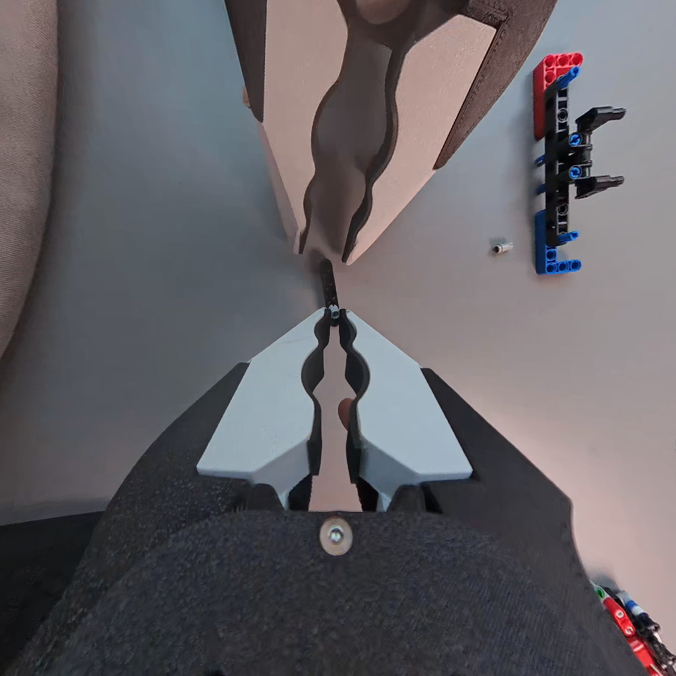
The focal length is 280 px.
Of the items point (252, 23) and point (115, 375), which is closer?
point (252, 23)

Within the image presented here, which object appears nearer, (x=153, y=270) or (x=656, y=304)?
(x=153, y=270)

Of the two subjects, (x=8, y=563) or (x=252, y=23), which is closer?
(x=252, y=23)

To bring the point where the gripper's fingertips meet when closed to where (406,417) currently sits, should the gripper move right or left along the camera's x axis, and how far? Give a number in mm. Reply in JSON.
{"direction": "right", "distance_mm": 19}

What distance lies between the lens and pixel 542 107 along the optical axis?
16.1cm

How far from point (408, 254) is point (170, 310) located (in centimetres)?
14.6

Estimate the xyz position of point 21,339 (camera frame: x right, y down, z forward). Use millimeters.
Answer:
(-181, 1, 162)

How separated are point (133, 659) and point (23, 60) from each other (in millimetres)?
214

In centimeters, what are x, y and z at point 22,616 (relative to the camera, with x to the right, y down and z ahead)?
(-18.0, 15.9, 16.2)

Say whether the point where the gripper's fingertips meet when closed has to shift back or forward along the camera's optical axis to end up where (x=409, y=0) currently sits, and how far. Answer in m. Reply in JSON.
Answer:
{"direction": "back", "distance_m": 0.050}

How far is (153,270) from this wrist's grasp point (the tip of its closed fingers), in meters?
0.109

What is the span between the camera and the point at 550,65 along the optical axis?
0.159m

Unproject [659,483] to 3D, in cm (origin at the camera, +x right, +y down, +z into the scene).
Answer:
(23.7, 10.7, 20.9)

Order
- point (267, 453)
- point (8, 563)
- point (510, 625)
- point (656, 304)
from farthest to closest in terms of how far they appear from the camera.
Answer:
1. point (656, 304)
2. point (8, 563)
3. point (267, 453)
4. point (510, 625)

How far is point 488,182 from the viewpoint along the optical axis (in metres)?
0.171

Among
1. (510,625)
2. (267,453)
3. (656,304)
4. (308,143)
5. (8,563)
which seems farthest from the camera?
(656,304)

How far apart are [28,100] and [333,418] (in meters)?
0.215

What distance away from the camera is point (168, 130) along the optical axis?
6.07 inches

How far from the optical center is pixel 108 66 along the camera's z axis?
14.8cm

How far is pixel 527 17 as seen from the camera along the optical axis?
0.273 feet

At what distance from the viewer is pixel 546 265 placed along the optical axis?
0.173m

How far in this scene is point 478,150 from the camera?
16.9 centimetres

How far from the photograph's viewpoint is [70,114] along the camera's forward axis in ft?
0.490

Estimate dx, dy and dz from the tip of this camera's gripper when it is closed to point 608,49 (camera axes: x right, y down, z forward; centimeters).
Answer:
(15.9, -15.5, 1.4)

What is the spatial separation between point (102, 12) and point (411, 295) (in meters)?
0.219

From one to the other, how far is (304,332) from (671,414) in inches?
10.73

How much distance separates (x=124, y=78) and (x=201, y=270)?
0.104 m
